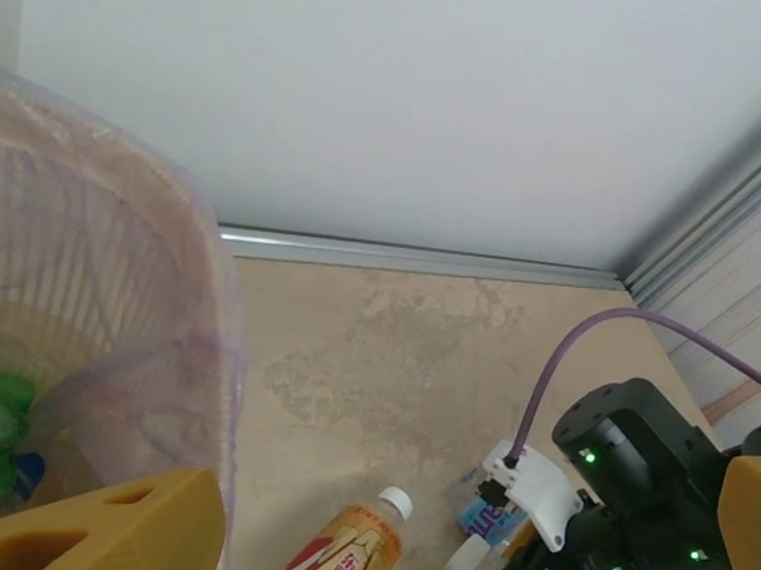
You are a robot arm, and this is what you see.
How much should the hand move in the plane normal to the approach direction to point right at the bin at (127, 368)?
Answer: 14.3 centimetres left, 7.0 centimetres down
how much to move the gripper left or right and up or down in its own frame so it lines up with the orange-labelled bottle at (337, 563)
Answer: 8.7 centimetres left, 27.9 centimetres down
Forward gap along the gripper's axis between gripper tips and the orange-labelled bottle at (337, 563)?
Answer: 19.7 centimetres
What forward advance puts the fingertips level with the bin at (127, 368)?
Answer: 13.0 centimetres
